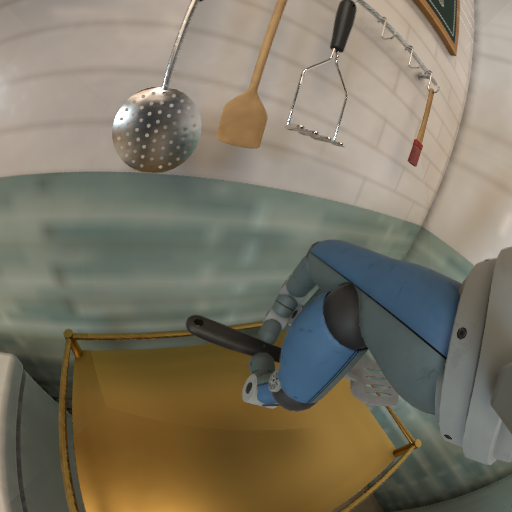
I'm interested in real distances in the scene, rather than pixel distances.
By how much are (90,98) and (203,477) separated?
0.58 m

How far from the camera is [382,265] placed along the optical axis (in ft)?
0.33

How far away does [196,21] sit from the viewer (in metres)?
0.17

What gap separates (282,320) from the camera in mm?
250

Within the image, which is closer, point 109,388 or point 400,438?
point 109,388

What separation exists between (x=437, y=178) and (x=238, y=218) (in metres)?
0.74

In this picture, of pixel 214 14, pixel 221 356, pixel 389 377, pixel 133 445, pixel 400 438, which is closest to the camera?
pixel 389 377

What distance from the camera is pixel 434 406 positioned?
0.178ft

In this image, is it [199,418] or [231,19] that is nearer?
[231,19]

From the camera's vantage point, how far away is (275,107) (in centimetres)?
29.2

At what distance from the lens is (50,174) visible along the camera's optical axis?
208mm

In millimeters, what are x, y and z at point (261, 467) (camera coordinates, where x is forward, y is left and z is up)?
(255, -9, -358)

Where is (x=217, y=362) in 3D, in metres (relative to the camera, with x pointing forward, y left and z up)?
(0.428, 0.081, -0.225)

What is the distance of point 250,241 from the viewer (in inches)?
16.71

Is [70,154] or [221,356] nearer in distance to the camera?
[70,154]

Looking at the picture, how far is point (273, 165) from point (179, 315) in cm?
36.6

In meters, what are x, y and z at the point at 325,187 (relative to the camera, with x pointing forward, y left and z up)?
(0.420, -0.141, 0.139)

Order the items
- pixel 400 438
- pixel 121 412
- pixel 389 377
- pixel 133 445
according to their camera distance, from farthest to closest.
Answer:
pixel 400 438 → pixel 121 412 → pixel 133 445 → pixel 389 377

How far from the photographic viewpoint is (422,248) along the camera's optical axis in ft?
2.28

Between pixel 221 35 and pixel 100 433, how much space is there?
63.7cm

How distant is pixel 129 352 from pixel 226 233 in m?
0.32

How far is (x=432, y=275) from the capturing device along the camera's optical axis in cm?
7.5

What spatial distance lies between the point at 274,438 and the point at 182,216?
42.6 centimetres
